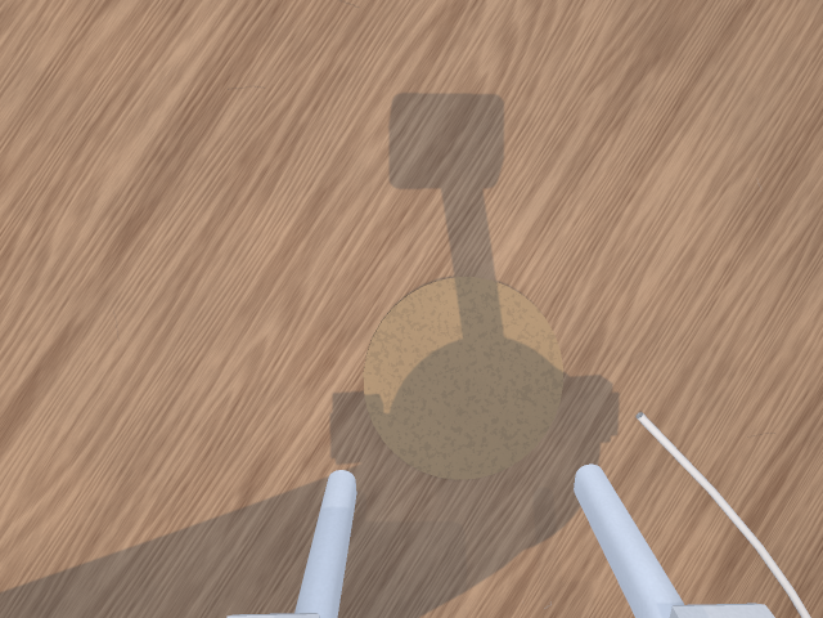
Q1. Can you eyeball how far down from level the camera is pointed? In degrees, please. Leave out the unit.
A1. 84

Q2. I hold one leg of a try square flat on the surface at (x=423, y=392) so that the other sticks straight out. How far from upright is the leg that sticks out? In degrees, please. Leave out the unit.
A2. 0

